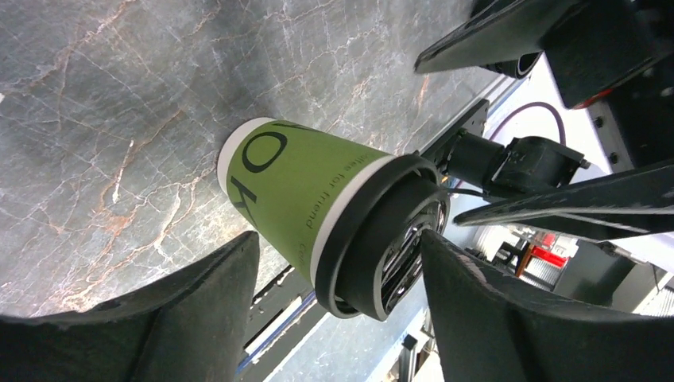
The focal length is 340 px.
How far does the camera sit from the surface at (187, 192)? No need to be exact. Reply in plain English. The photo places the surface at (187, 192) at a depth of 20 centimetres.
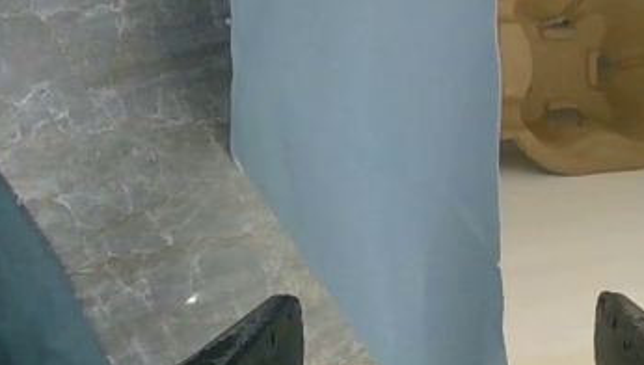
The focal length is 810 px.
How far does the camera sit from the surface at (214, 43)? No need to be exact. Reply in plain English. The photo places the surface at (214, 43) at a depth of 37 centimetres.
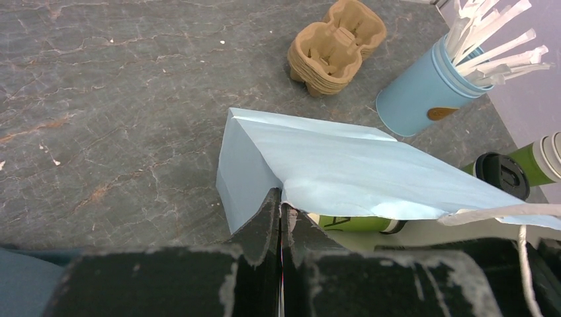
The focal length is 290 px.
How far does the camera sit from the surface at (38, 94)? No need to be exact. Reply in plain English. The photo places the surface at (38, 94) at a depth of 34 centimetres.
